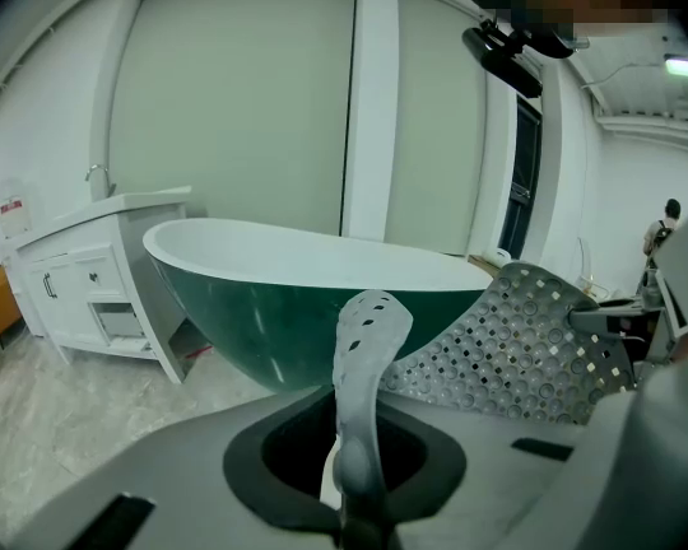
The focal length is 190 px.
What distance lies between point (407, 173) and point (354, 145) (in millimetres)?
400

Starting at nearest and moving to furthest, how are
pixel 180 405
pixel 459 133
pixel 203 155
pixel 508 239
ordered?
pixel 180 405 < pixel 203 155 < pixel 459 133 < pixel 508 239

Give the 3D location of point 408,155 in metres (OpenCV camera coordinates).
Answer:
(0.399, -0.746, 1.085)

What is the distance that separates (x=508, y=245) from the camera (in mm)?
1655

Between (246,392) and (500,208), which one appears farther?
(500,208)

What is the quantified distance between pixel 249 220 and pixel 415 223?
3.496 ft

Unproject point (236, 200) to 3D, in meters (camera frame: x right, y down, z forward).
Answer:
(-0.624, -0.447, 1.014)

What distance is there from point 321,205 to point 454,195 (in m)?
0.929

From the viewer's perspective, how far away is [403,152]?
1071 mm

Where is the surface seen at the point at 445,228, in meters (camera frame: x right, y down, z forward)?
(0.734, -0.346, 1.309)

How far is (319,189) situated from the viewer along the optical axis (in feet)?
3.580

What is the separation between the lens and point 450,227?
131.4 cm

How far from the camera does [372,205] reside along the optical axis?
103.0 centimetres

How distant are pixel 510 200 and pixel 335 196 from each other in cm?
161.3

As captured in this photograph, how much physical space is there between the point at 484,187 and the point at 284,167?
54.05 inches

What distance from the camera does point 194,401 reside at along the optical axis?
296 mm

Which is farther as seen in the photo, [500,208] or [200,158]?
[500,208]

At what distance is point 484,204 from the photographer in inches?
47.67

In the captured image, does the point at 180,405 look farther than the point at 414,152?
No

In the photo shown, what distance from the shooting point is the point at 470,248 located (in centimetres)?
135.3

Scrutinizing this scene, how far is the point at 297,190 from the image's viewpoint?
107.0 cm

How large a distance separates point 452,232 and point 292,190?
1152 millimetres

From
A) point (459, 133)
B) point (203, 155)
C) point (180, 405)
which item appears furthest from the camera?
point (459, 133)
